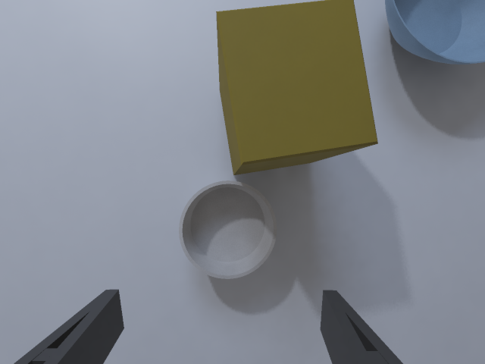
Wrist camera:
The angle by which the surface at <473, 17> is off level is 49 deg.
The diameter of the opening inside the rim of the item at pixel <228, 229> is 0.061 m.
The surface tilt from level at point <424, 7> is 0 deg.
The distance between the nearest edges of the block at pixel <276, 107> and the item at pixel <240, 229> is 0.005 m.
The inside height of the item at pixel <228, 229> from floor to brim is 0.022 m.
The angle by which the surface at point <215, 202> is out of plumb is 90 deg.
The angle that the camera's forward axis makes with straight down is 5 deg.
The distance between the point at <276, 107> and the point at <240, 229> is 0.105 m.
